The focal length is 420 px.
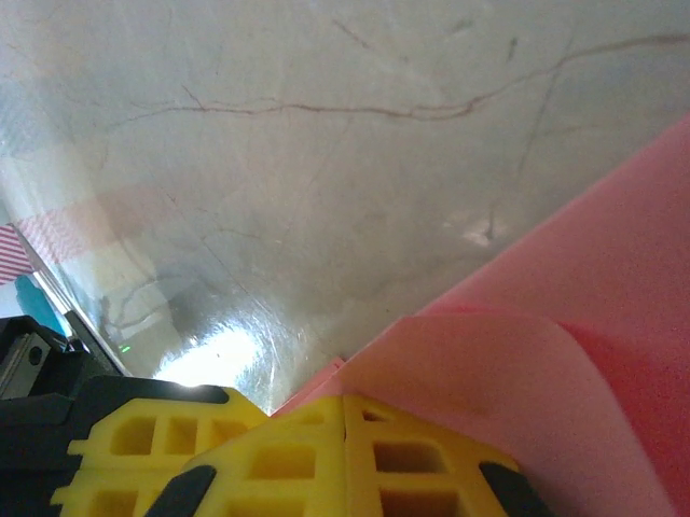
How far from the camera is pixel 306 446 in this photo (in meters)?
0.07

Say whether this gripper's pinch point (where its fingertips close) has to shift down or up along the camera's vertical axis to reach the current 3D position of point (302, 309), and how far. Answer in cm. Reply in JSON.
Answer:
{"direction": "up", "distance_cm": 2.4}

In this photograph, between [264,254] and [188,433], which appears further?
[188,433]

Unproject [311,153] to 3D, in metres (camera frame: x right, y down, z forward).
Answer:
(-0.005, -0.017, 0.068)

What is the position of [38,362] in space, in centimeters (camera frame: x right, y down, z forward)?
(-9.9, 3.4, 13.8)

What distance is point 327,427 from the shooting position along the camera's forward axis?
7.5 cm

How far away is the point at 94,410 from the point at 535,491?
10.6 centimetres

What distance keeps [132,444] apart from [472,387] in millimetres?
94

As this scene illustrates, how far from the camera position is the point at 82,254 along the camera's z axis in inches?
10.36

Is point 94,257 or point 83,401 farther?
point 94,257

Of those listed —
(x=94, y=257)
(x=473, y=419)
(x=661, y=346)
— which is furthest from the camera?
(x=94, y=257)

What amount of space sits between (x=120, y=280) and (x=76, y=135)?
8.0cm

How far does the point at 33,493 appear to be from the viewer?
3.82 inches

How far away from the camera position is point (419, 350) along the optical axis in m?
0.07

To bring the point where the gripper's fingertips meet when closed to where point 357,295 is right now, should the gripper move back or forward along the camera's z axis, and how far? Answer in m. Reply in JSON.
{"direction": "back", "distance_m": 0.017}

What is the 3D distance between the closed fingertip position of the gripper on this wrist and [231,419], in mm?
43

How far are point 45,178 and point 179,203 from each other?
18.0 cm

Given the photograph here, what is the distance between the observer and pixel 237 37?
0.225 ft

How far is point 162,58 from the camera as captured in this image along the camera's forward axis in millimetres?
89

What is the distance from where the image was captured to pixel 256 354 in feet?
0.40

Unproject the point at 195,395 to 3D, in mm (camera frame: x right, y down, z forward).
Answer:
(-42, 39, 121)

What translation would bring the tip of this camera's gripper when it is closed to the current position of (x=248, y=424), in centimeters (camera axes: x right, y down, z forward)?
(-2.7, 1.2, 2.7)

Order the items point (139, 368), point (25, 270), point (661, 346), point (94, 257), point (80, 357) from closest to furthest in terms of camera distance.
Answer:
1. point (661, 346)
2. point (80, 357)
3. point (94, 257)
4. point (139, 368)
5. point (25, 270)

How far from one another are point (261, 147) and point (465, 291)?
0.147ft

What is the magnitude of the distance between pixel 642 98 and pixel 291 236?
60 mm

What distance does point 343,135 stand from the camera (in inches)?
2.42

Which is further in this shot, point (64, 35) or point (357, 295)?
point (64, 35)
